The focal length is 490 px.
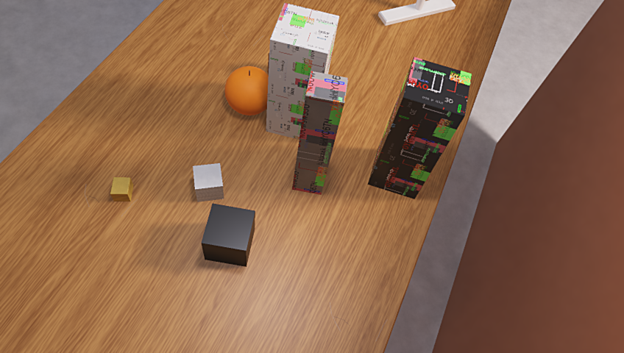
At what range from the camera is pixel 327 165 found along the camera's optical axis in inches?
25.57

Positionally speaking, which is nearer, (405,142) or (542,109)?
(405,142)

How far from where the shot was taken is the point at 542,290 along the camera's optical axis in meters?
0.817

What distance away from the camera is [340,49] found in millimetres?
879

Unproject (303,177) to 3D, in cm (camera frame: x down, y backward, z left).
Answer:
(0.2, -68.4, 1.2)

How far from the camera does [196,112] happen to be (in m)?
0.772

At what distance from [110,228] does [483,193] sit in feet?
4.146

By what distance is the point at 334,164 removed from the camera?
74.9 cm

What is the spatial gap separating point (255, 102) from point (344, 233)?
0.237 metres

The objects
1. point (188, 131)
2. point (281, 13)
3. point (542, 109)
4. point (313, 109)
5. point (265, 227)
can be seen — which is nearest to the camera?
point (313, 109)

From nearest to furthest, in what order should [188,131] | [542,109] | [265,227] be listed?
[265,227] < [188,131] < [542,109]

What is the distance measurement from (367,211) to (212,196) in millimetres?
225

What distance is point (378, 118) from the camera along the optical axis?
806 mm

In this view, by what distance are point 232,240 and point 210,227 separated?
33mm

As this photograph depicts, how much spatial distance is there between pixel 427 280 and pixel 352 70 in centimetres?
82.6

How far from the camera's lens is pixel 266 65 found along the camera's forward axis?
33.08 inches

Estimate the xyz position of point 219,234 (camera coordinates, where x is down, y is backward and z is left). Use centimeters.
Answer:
(7.3, -60.8, 11.6)

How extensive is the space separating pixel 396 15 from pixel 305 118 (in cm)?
45.9

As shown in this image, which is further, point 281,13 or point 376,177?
point 376,177

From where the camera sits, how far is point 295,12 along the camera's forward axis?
63.2cm

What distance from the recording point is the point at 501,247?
3.763 feet

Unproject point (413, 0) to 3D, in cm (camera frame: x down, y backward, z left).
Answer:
(-35.3, -97.3, -20.3)
